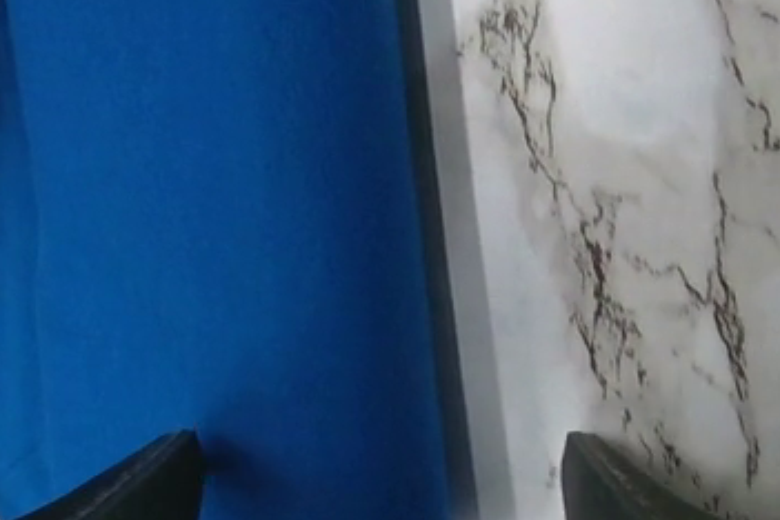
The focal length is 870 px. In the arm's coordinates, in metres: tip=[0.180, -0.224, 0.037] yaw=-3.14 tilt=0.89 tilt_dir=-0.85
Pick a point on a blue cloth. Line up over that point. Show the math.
Blue cloth: at (172, 243)
Where the gripper would land: (375, 453)
Gap right in the picture ≈ -0.033 m
Gap up in the picture ≈ 0.035 m
Picture right, in the arm's axes = (cos(yaw), sin(yaw)) = (cos(-3.14), sin(-3.14)) = (-1.000, -0.002)
Picture up, in the arm's axes = (-sin(yaw), cos(yaw)) = (0.002, -1.000)
Move = gap right × picture right + gap up × picture up = -0.033 × (-1.000, -0.002) + 0.035 × (0.002, -1.000) = (0.033, -0.035) m
Target = tip + move = (0.180, -0.224) + (0.033, -0.035) = (0.213, -0.259) m
Length of the move = √(0.033² + (-0.035)²) = 0.048 m
Lined up already (within 0.02 m)? 0.048 ≥ 0.02, so no
